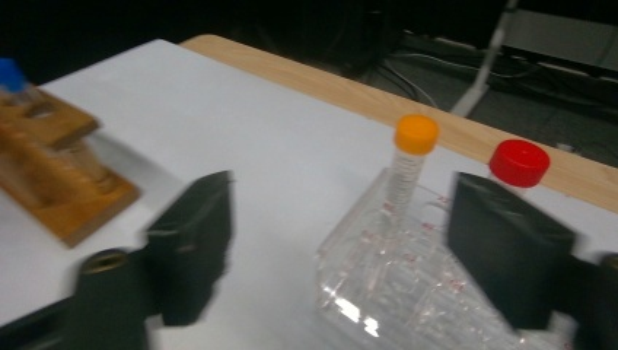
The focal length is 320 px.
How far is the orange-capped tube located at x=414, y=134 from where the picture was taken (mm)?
The depth is 155 millimetres.
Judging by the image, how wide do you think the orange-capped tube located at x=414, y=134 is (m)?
My estimate is 0.020 metres.
